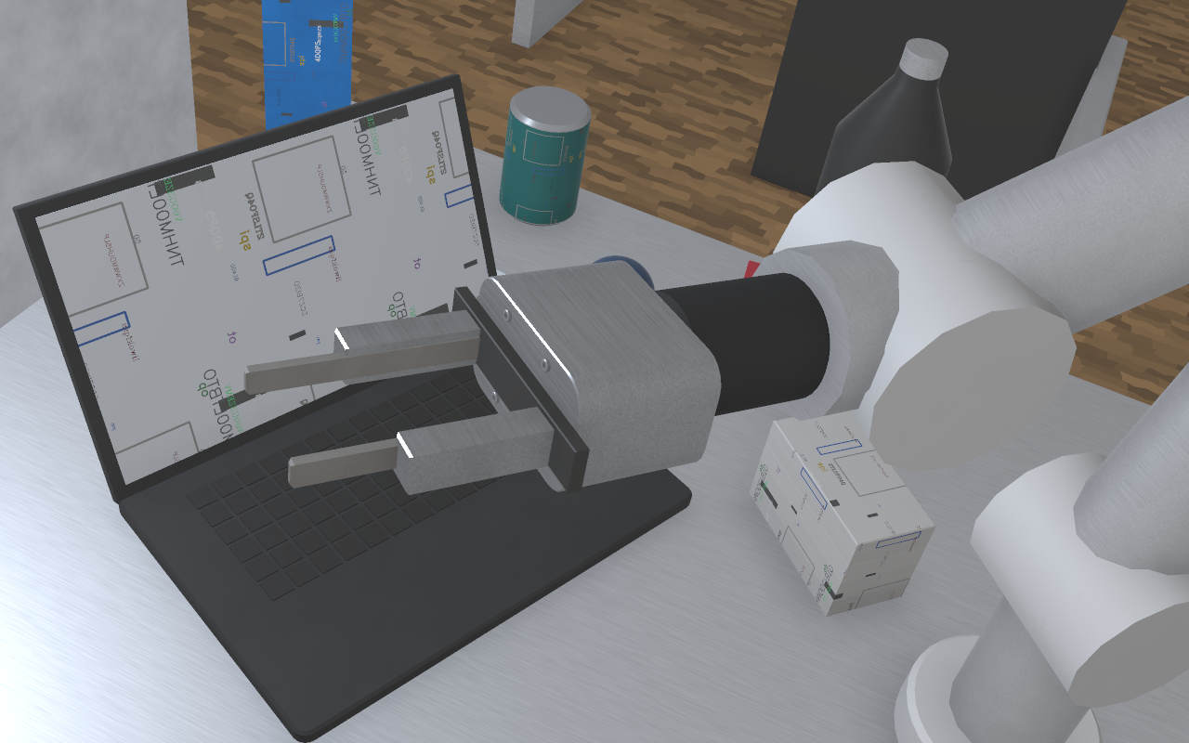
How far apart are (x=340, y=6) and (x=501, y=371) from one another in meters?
0.687

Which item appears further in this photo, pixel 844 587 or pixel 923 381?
pixel 844 587

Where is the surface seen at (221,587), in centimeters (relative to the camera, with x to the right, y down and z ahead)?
(-24.3, 14.1, 83.1)

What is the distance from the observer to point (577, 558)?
89.1 cm

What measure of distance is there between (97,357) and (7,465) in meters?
0.129

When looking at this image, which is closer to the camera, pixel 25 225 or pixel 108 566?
pixel 25 225

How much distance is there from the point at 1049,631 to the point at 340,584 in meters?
0.443

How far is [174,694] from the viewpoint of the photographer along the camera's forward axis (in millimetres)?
784

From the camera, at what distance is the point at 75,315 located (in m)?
0.822

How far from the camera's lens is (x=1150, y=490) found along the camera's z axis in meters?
0.658

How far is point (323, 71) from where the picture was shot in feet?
3.671

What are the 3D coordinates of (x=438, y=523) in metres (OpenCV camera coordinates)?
(-0.109, 0.107, 0.897)

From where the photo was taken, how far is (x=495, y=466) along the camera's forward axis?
454 mm

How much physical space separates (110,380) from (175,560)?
5.00 inches

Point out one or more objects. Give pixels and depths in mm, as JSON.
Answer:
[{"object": "can", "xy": [543, 155], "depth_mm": 1138}, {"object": "box", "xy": [840, 512], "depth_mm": 869}]

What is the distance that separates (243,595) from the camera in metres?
0.828

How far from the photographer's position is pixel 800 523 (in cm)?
91.5

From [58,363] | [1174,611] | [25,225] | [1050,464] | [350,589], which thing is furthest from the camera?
[58,363]
